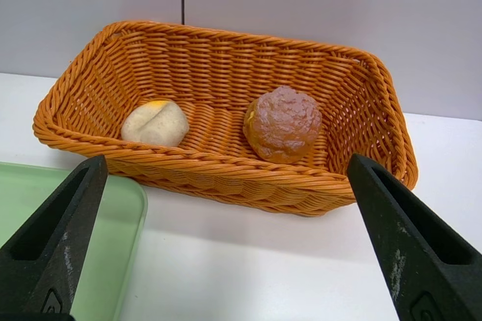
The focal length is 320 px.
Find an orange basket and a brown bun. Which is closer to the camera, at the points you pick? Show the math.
Orange basket: at (208, 69), depth: about 36.1 cm
Brown bun: at (282, 117), depth: about 29.1 cm
Compare the depths: 29.1 < 36.1
Closer: brown bun
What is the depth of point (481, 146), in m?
0.381
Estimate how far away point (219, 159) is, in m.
0.227
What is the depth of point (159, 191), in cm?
32.8
